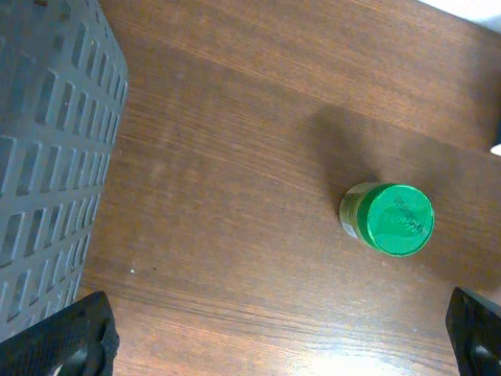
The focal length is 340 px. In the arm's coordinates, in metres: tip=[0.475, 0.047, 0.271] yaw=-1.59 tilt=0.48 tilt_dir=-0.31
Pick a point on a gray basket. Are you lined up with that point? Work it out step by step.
Gray basket: at (37, 66)
Spot straight below the gripper: (243, 220)
Error right in the image: about -0.104 m
Error up in the image: about 0.090 m
Image right, in the arm's axes = (cos(yaw), sin(yaw)) = (cos(-1.59), sin(-1.59)) = (-0.019, -1.000)
Image up, in the arm's axes = (-sin(yaw), cos(yaw)) = (1.000, -0.019)
Move = error right * image right + error up * image up = -0.104 * (-0.019, -1.000) + 0.090 * (1.000, -0.019) = (0.092, 0.102) m
Goal = tip + move = (0.475, 0.047) + (0.092, 0.102) = (0.567, 0.149) m
Distance to move = sqrt(0.092^2 + 0.102^2) = 0.137 m
Lined up (within 0.02 m)? 0.137 >= 0.02, so no
